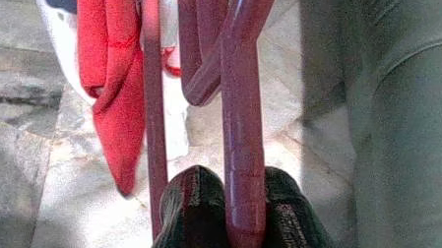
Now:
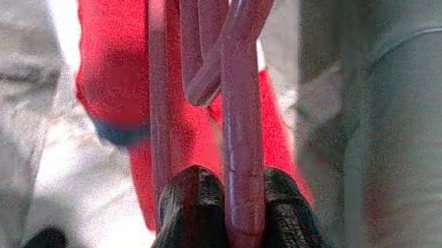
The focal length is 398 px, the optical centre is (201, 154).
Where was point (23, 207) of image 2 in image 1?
[27, 232]
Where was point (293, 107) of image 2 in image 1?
[299, 120]
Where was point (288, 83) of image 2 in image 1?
[293, 95]
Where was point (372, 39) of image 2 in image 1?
[380, 53]
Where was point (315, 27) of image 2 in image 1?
[317, 38]
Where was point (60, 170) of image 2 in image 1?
[65, 193]
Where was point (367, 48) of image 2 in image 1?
[375, 62]
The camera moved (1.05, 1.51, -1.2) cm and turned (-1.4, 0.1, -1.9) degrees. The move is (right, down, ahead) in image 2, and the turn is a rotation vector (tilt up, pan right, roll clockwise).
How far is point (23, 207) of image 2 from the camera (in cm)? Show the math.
Same point in image 1: (27, 232)
Lens distortion: small
Corrected for the turn = (27, 232) rotated by (1.4, -0.1, 1.9) degrees = (25, 216)
Disparity in y = 216 - 207 = 9 px, too small to triangulate
Depth by eye ~ 75.1 cm
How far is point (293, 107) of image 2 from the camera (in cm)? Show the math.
Same point in image 1: (299, 120)
Lens distortion: small
Corrected for the turn = (299, 120) rotated by (1.4, -0.1, 1.9) degrees = (300, 113)
Disparity in x = 300 - 293 = 7 px, too small to triangulate
Depth by eye ~ 84.3 cm
